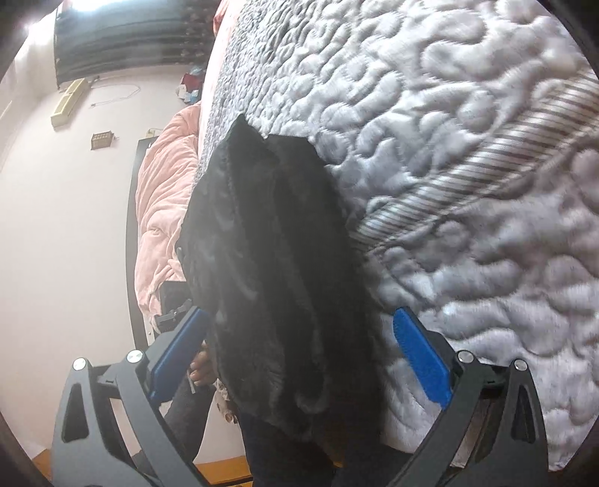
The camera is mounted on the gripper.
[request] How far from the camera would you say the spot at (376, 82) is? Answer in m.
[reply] 0.08 m
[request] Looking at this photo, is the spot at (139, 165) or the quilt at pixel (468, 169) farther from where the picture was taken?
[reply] The spot at (139, 165)
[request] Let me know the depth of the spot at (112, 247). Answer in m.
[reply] 1.34 m
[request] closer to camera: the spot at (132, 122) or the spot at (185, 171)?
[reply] The spot at (185, 171)
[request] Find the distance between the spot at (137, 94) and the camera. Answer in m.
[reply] 1.79 m
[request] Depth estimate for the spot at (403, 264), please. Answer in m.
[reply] 0.10 m
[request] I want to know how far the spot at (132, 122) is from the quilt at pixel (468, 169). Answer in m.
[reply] 2.77 m
